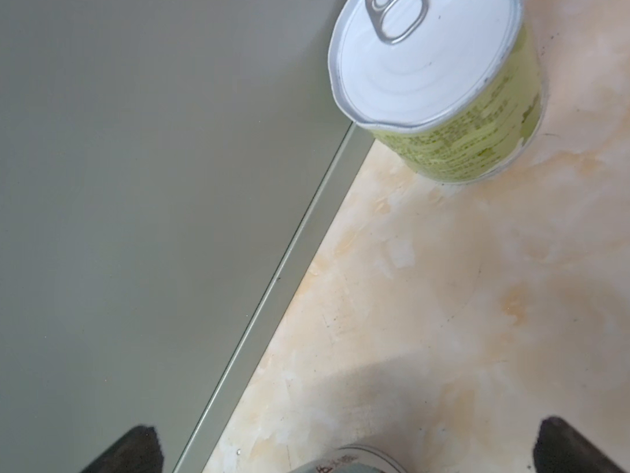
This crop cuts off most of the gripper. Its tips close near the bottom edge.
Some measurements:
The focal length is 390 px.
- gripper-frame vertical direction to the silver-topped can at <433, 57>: up
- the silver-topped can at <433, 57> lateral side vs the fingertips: right
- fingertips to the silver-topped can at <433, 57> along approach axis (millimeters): 84
